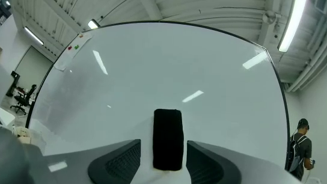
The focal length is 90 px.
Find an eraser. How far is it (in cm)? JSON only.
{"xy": [167, 139], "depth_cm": 15.7}
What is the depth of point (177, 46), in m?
0.256
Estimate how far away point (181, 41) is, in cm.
26.2
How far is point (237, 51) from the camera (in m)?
0.245
